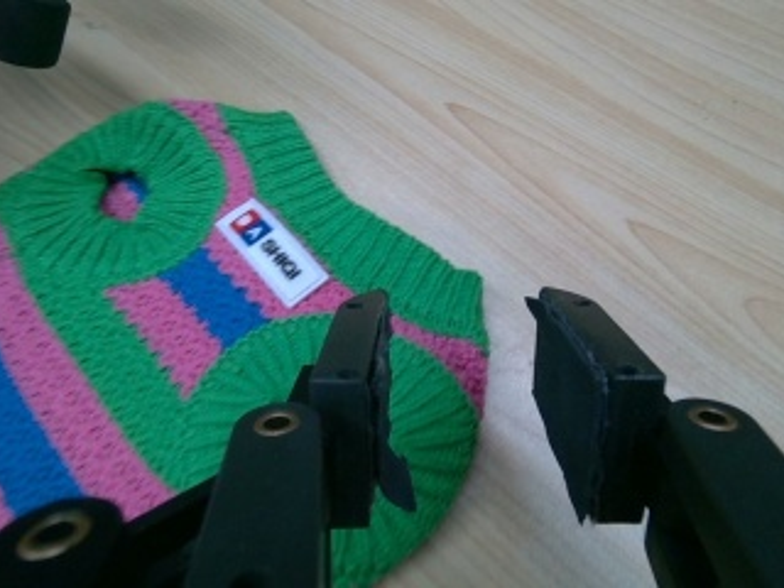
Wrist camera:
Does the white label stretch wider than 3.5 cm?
No.
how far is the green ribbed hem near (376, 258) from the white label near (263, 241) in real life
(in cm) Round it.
3 cm.
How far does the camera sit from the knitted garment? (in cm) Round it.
14 cm.
